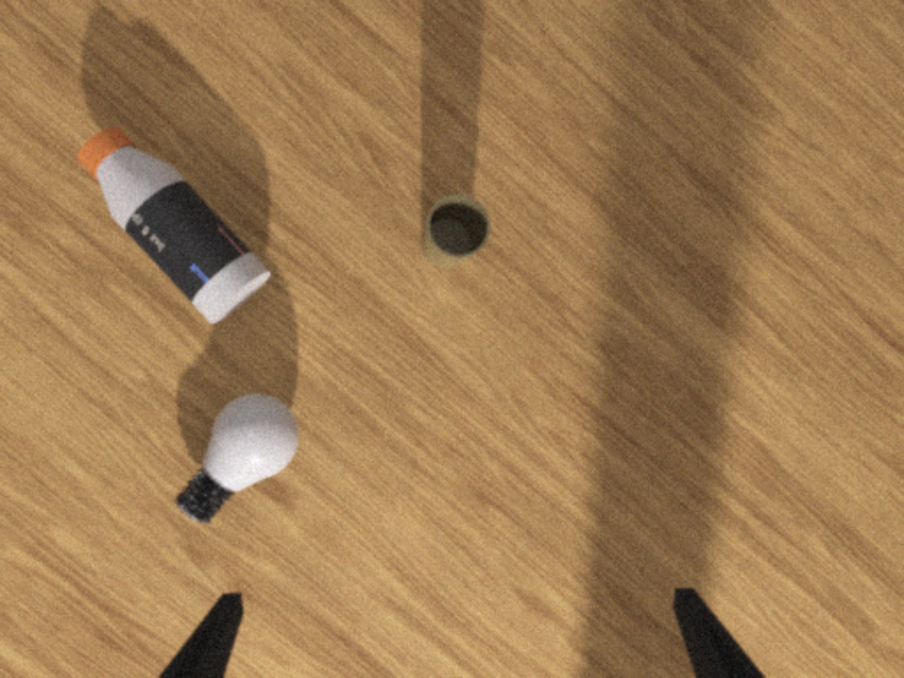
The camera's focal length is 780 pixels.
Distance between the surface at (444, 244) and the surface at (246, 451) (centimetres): 17
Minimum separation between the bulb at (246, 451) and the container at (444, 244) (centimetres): 12
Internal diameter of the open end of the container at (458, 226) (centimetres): 3
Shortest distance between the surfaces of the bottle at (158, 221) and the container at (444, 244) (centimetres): 9
